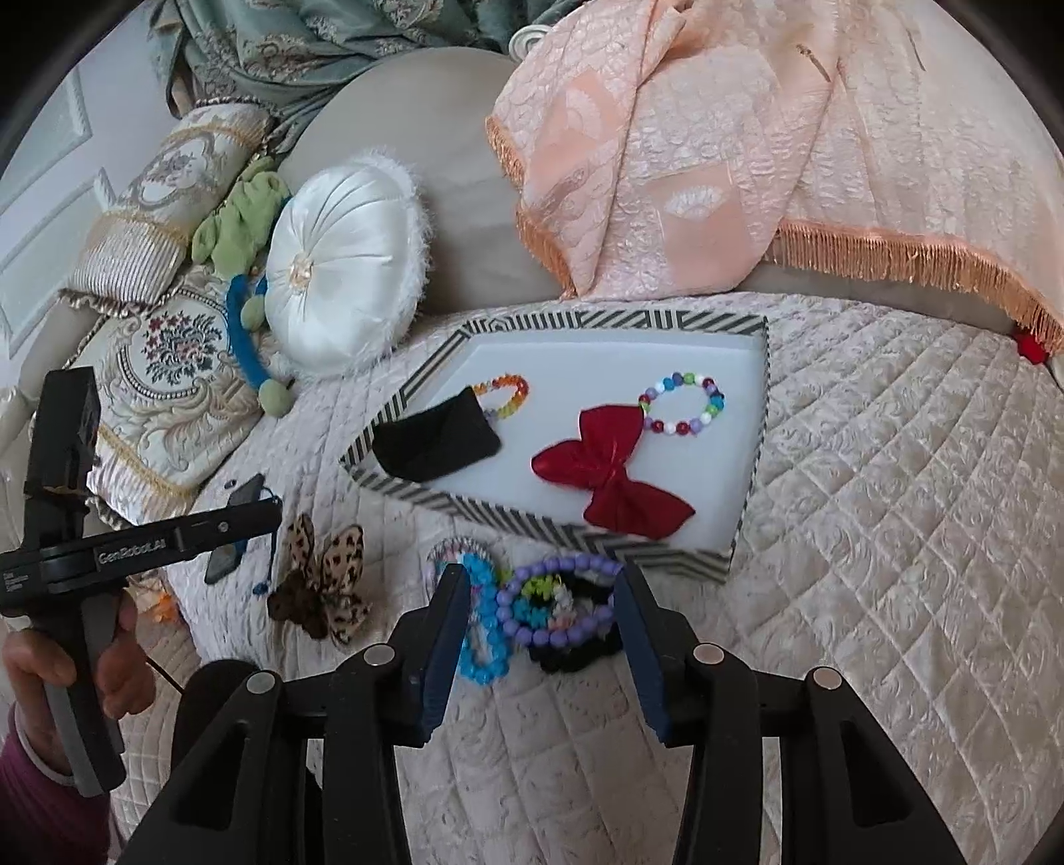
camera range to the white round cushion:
48.4cm
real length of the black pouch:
9.7cm
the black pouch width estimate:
5.7cm
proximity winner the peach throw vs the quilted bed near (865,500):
the quilted bed
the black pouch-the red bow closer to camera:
the red bow
